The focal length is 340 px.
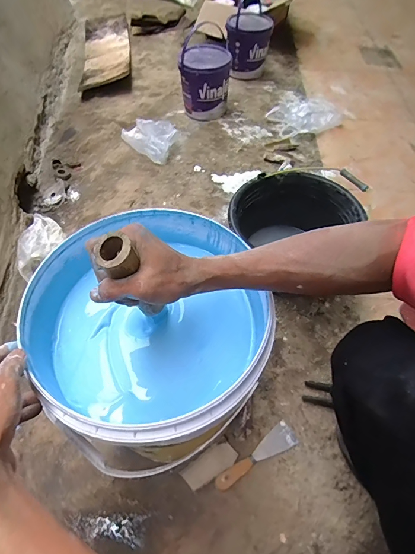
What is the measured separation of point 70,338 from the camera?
473 millimetres

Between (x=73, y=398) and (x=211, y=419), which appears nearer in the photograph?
(x=211, y=419)

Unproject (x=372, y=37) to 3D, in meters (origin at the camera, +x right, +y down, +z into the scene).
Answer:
(0.849, -1.233, 1.763)

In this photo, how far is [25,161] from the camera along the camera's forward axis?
40.99 inches

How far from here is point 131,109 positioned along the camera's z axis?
4.397 ft

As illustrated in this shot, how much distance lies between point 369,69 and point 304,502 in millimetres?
1719

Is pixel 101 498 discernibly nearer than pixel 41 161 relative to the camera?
Yes

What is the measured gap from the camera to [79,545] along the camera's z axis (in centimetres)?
25.4

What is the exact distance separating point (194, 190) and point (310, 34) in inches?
49.48

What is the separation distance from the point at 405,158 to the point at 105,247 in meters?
1.255

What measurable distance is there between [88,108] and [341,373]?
1364 mm

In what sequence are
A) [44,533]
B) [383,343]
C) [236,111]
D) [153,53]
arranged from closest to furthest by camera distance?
[44,533] < [383,343] < [236,111] < [153,53]

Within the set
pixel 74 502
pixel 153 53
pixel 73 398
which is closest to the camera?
pixel 73 398

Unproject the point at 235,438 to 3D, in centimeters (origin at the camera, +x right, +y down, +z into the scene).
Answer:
(5.3, 31.0, 66.0)

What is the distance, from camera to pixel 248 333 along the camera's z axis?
0.484 m

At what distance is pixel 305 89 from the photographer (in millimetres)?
1419

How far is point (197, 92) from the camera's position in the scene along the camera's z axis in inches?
47.85

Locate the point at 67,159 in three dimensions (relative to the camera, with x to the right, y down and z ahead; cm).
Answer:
(-47.1, -39.5, 115.4)

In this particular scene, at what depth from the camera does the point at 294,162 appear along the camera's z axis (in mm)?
1141

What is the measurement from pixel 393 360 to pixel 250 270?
0.166 m

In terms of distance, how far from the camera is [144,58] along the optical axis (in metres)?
1.572

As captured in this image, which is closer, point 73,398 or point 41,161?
point 73,398

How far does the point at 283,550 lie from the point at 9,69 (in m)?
1.340
